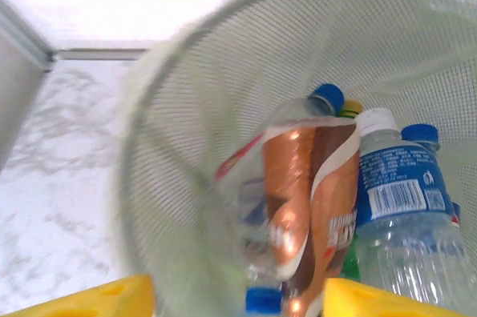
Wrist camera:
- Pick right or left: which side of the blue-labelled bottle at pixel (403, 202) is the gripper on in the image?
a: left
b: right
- a: left
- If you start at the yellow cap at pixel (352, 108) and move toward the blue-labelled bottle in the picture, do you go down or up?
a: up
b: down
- b: down
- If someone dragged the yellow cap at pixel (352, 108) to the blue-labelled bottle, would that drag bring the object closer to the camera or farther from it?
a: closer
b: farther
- a: closer
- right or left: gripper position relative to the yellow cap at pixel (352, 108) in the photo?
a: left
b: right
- a: left
